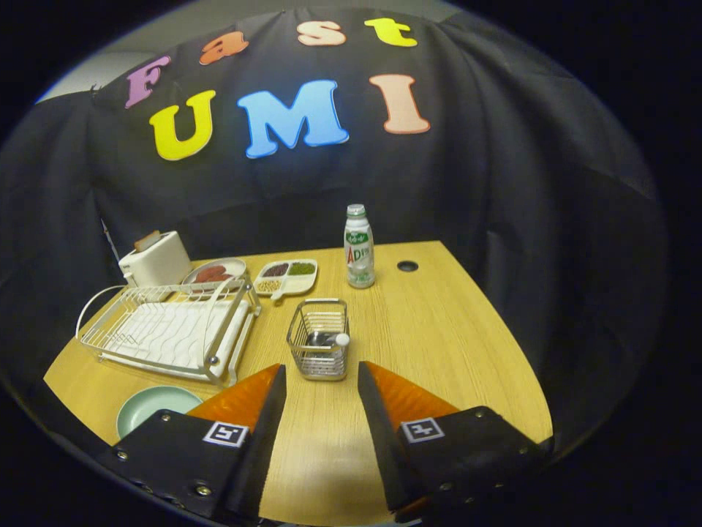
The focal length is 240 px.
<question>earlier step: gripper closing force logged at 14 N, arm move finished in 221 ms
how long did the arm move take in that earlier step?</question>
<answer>221 ms</answer>
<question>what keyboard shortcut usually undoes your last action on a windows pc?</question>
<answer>ctrl + z</answer>
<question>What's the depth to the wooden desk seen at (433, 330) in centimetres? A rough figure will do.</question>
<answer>39 centimetres</answer>
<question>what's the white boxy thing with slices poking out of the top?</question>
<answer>it's a white toaster with what looks like bread in it.</answer>
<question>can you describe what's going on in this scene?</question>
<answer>a two-fingered gripper is facing a light wooden table with some kitchen things on it, set up in front of a dark cloth backdrop. big colorful letters hang on the cloth.</answer>
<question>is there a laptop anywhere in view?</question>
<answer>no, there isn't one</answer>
